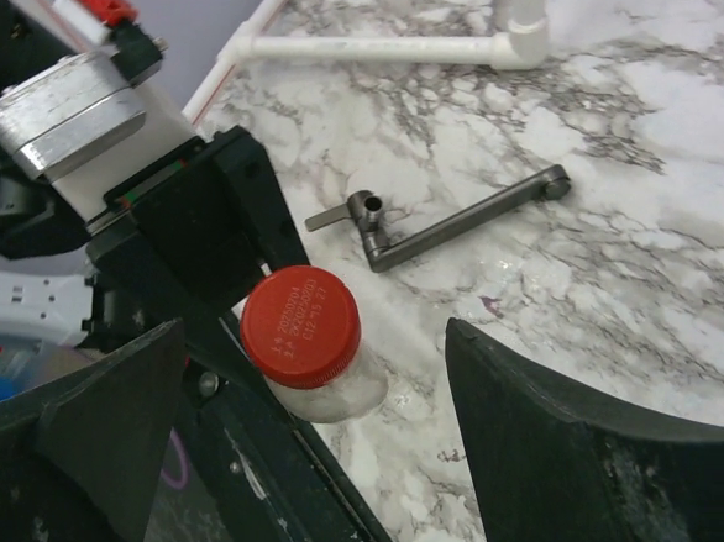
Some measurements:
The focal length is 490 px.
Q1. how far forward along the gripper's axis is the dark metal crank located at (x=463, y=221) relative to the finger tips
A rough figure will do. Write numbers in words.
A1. Twenty-three centimetres.

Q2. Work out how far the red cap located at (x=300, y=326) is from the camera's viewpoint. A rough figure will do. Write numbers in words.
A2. Fifteen centimetres.

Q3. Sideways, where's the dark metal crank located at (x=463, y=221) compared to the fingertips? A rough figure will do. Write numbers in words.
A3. Right: thirteen centimetres.

